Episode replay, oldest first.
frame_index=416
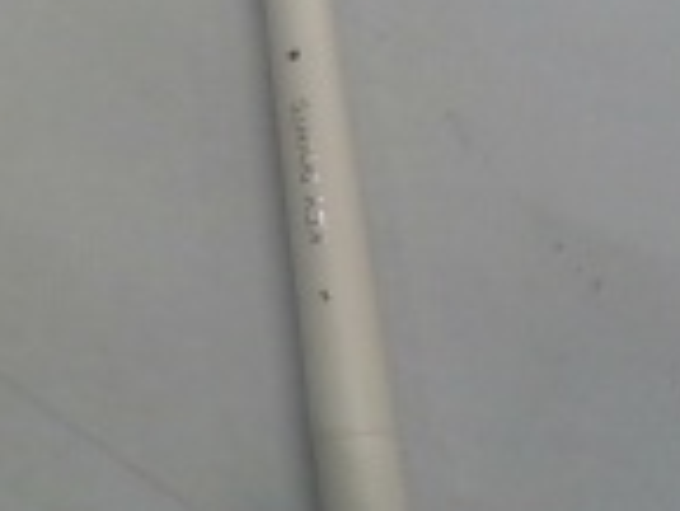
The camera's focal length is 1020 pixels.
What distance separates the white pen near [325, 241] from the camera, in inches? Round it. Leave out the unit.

7

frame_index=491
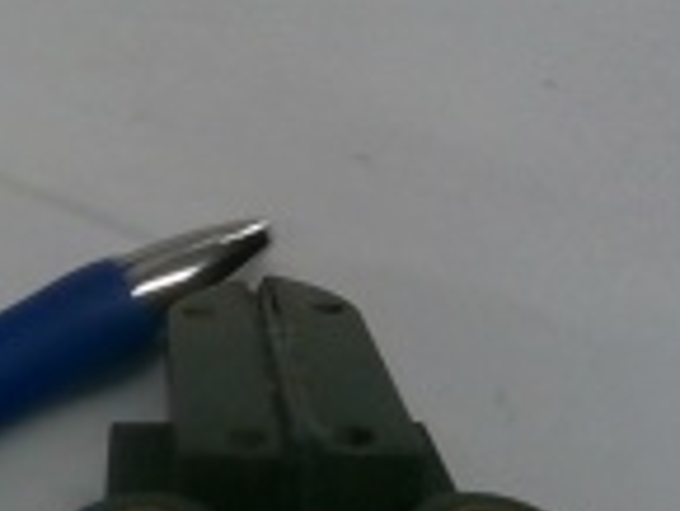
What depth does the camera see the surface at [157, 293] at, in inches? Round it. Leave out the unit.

4

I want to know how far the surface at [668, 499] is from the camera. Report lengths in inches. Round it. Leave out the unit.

5

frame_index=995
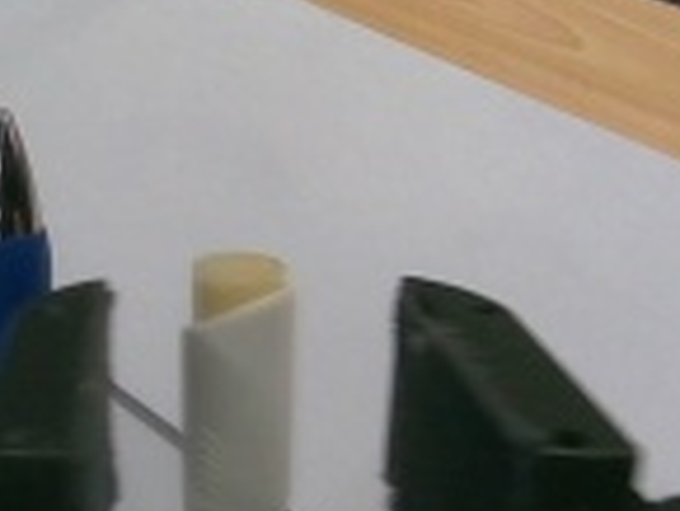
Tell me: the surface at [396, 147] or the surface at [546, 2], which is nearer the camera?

surface at [396, 147]

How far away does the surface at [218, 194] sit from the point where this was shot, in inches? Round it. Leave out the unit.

12

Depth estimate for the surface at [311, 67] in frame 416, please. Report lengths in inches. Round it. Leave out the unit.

7

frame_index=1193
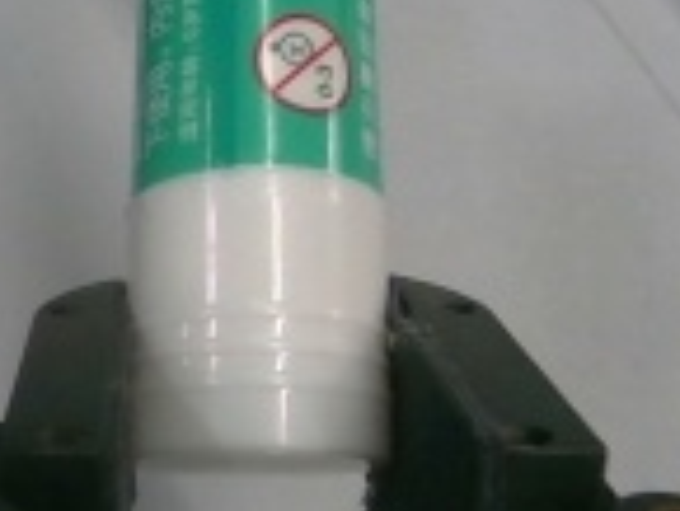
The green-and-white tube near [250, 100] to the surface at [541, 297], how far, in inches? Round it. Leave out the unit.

5

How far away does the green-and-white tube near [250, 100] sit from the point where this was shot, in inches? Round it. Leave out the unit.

4

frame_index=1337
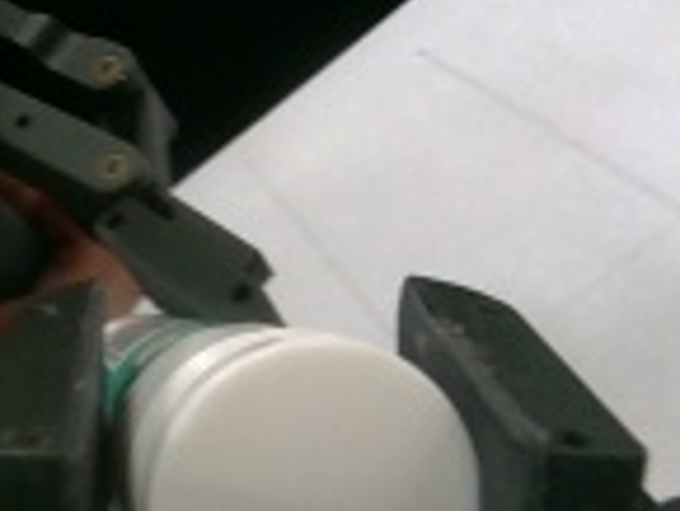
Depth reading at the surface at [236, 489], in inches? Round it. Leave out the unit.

3

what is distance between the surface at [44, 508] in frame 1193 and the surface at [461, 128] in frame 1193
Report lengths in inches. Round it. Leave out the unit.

6

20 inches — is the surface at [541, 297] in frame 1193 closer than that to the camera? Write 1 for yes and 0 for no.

1

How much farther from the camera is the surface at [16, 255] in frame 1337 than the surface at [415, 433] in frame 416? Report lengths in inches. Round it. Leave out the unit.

2

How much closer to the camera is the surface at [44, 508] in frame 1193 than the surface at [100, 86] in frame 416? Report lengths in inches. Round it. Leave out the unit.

5

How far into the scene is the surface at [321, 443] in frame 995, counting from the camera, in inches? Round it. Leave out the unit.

10

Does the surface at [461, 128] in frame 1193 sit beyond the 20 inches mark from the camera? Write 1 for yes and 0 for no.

0

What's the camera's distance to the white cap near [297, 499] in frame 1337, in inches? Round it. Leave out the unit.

3

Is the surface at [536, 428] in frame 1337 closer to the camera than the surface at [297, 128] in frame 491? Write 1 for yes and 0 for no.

1

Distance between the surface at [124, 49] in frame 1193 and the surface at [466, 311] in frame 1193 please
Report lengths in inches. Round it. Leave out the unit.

6

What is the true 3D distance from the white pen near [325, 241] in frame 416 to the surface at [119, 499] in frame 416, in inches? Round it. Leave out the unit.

2

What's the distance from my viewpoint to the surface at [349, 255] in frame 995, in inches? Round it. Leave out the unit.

12

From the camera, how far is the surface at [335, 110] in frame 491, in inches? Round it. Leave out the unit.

5

